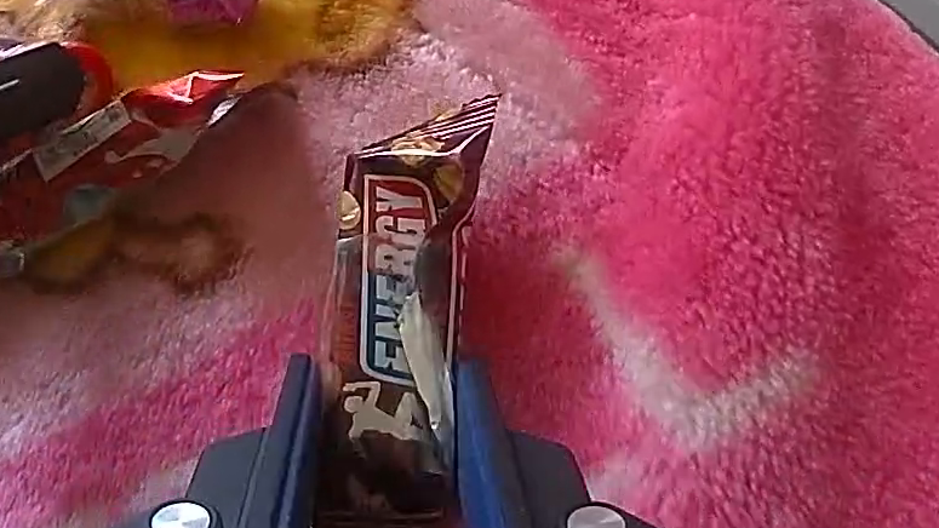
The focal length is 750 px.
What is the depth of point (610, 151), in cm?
14.3
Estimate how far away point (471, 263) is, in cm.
13.9
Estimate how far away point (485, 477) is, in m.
0.087
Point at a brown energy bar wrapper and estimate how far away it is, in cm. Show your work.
Pixel: (408, 193)
Opposite edges: (325, 318), (455, 334)
Size in pixels = √((455 − 325)² + (334 − 318)²) = 131 px
Physical size ≈ 2.1 cm
Distance = focal length × physical size ÷ size in pixels = 750 × 2.1 ÷ 131 = 12.0 cm
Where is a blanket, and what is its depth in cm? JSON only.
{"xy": [800, 291], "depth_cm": 10.8}
